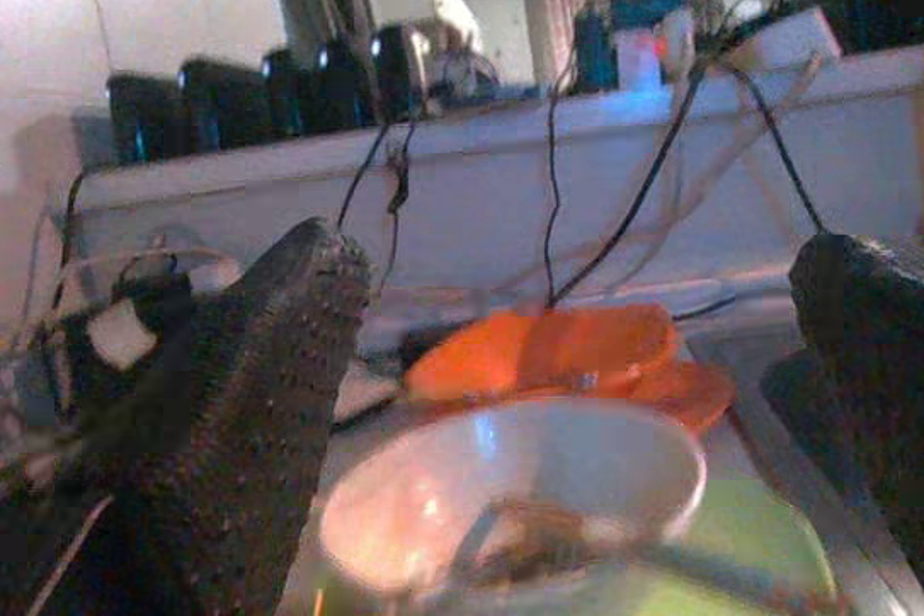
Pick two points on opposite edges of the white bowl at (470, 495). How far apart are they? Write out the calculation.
Actual size ≈ 15.6 cm
Edge pixels: (320, 527), (700, 448)
Apparent size = sqrt((700 - 320)^2 + (527 - 448)^2) = 388 px
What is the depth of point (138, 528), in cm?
5.4
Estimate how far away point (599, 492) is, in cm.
32.1
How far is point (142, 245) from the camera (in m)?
0.717
